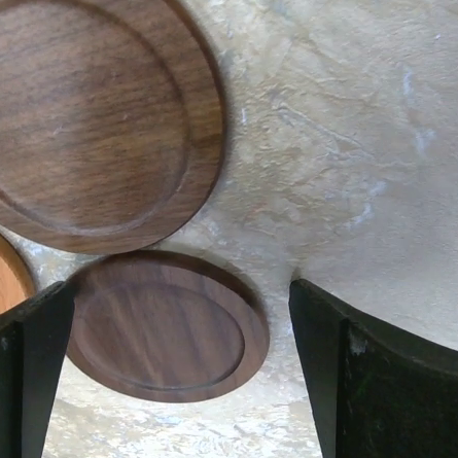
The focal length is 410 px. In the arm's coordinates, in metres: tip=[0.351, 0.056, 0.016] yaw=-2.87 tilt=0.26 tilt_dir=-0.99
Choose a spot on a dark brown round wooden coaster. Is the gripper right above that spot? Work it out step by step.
Dark brown round wooden coaster: at (70, 107)
Spot straight below the gripper: (180, 287)
Offset right in the image ≈ -0.029 m
Offset up in the image ≈ 0.066 m
Image right, in the arm's axes = (cos(yaw), sin(yaw)) = (cos(-2.87), sin(-2.87)) = (-0.963, -0.268)
Image up, in the arm's axes = (-sin(yaw), cos(yaw)) = (0.268, -0.963)
Move = offset right × image right + offset up × image up = -0.029 × (-0.963, -0.268) + 0.066 × (0.268, -0.963) = (0.046, -0.056) m
Target = tip + move = (0.351, 0.056) + (0.046, -0.056) = (0.397, 0.000) m
Length of the move = √(0.046² + (-0.056)²) = 0.072 m
Lined up (within 0.02 m)? 0.072 ≥ 0.02, so no
